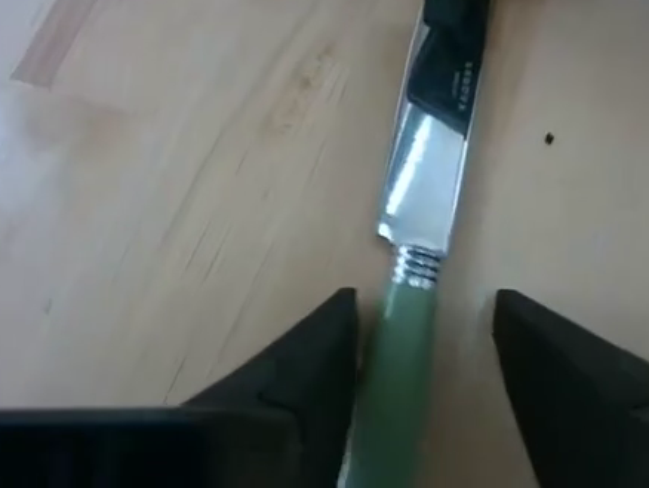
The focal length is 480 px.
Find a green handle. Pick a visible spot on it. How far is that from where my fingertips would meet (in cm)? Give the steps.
Where the fingertips would meet: pixel (429, 309), depth ≈ 11.0 cm
Green handle: pixel (396, 383), depth ≈ 9.0 cm
Forward = object depth - fingertip depth = 9.0 - 11.0 = -2.0 cm
Right of the fingertips ≈ -0.8 cm
Down from the fingertips ≈ 1.1 cm
Straight-line distance = √(forward² + right² + down²) = √((-2.0)² + (-0.8)² + 1.1²) = 2.4 cm
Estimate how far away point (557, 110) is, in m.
0.107
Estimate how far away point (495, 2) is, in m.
0.111
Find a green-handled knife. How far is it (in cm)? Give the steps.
Position in the image: (445, 63)
Edges: (381, 214), (453, 225)
Span in the image = √((453 - 381)² + (225 - 214)²) = 73 px
True span ≈ 1.4 cm
Distance = focal length × true span / span in the image = 480 × 1.4 / 73 = 9.2 cm
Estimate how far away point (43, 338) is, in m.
0.101
